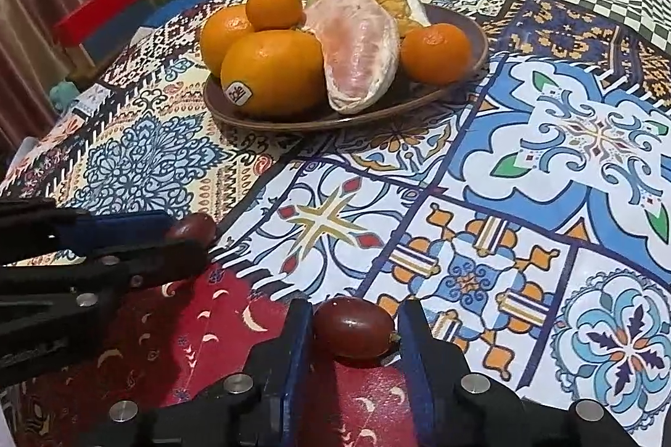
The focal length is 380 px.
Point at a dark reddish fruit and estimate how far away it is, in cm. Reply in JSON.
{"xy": [350, 327], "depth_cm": 11.6}
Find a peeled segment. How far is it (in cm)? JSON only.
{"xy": [357, 35], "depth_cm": 18.1}
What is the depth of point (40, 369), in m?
0.070
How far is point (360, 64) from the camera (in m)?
0.176
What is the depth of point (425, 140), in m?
0.185
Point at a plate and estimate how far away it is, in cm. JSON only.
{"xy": [405, 94], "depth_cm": 18.8}
